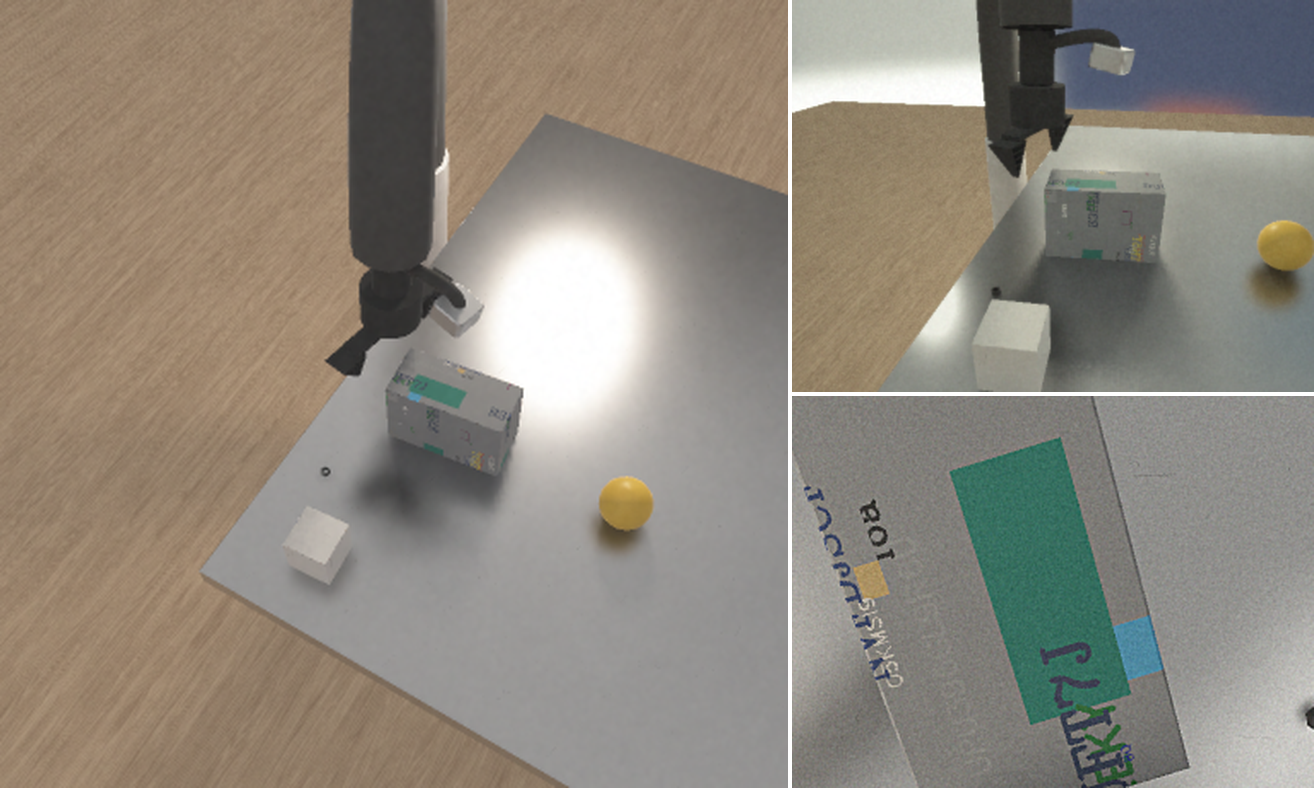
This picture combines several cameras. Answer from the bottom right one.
The box located at (x=963, y=509) lies at roughly 12.3 centimeters from the camera.
With point (x=940, y=704) set to zero depth, point (x=1202, y=559) sits at 9.5 centimeters.
The estimated depth of point (x=1205, y=452) from the camera is 21.8 centimeters.
Point (x=1054, y=751) sits 13.0 centimeters from the camera.
